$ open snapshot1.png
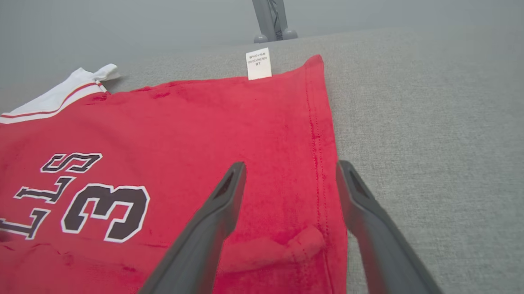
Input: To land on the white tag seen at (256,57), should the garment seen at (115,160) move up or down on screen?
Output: up
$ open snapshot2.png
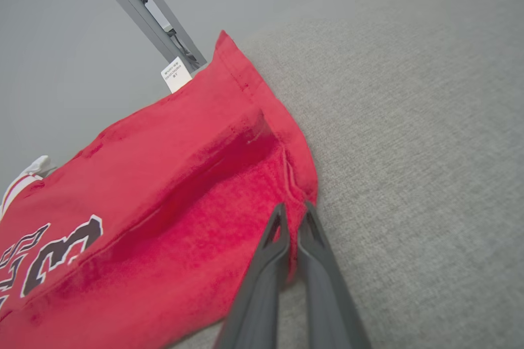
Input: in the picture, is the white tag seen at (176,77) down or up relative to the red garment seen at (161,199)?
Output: up
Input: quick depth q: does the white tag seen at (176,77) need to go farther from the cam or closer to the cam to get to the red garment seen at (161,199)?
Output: closer
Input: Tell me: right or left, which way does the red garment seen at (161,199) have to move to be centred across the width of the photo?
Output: right
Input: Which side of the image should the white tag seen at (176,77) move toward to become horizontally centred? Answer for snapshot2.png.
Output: right
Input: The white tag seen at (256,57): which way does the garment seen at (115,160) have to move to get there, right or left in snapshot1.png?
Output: right
